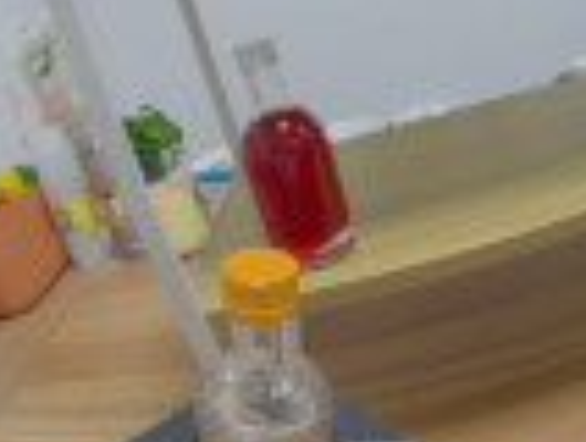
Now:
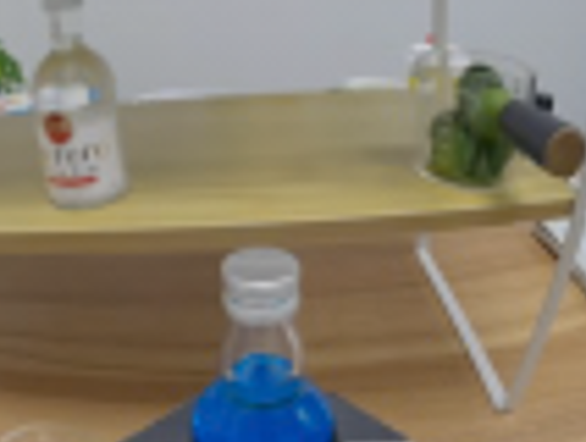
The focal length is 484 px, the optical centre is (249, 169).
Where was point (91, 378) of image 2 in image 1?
[554, 367]
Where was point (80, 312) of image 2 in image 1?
[490, 318]
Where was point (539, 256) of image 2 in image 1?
out of view
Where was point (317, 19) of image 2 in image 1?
[442, 26]
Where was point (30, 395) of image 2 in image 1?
[508, 406]
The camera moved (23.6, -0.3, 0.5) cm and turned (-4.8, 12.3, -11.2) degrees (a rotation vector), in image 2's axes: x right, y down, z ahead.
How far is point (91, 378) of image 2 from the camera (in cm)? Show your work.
In image 1: (554, 367)
Lens distortion: too large to triangulate
Depth: about 31.1 cm
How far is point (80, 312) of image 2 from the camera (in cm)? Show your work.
In image 1: (490, 318)
Lens distortion: too large to triangulate
Depth: about 37.9 cm
